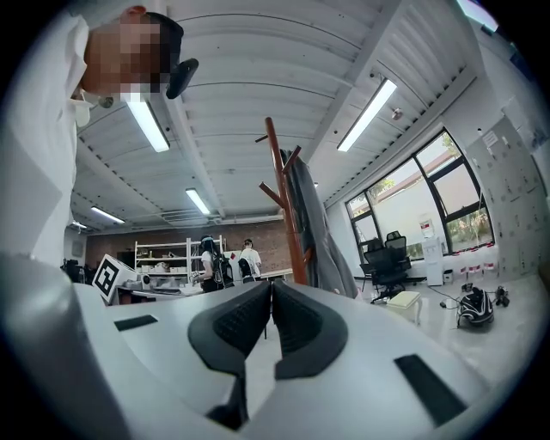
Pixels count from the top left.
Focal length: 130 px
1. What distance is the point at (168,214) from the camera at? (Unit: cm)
Roughly 339.3 cm.
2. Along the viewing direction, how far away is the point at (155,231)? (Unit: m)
Roughly 3.764 m from the viewpoint.
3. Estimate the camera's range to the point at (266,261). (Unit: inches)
Roughly 167.5 in.
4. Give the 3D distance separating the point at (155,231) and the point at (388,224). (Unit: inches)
Looks like 294.7 in.
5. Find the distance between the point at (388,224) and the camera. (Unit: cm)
284.4 cm from the camera.
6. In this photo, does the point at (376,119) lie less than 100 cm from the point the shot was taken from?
no
